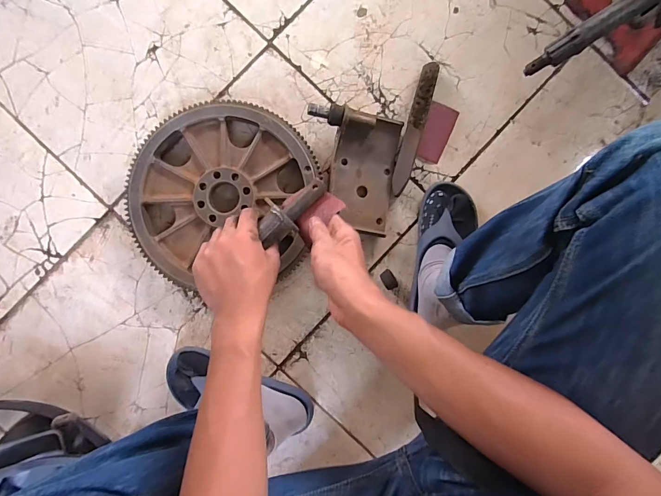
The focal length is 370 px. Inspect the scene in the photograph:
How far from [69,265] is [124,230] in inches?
4.55

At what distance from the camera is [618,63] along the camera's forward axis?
640 millimetres

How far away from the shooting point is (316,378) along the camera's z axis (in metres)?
0.662

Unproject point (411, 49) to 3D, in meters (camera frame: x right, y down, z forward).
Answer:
(0.145, -0.351, 0.655)

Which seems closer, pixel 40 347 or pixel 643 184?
pixel 643 184

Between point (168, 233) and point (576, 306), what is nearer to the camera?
point (576, 306)

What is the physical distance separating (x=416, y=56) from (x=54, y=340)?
2.657 feet

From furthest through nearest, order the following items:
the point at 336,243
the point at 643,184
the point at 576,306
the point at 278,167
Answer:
the point at 278,167 > the point at 336,243 > the point at 576,306 > the point at 643,184

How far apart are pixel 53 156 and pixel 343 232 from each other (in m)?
0.592

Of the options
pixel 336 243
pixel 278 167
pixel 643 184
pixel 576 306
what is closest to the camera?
pixel 643 184

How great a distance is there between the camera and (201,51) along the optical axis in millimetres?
661

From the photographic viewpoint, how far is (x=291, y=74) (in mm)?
662

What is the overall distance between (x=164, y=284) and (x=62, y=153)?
291 millimetres

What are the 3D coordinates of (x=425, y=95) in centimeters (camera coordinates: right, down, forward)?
(16.1, -25.7, 62.1)

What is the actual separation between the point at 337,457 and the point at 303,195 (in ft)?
1.591

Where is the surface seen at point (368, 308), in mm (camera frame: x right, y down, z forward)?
(35, 54, 334)

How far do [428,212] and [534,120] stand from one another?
264mm

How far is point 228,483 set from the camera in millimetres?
286

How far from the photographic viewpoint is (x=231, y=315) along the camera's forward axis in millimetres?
370

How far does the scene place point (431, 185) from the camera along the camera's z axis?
0.650 metres

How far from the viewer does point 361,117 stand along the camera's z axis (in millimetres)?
613

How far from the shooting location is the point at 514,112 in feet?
2.152
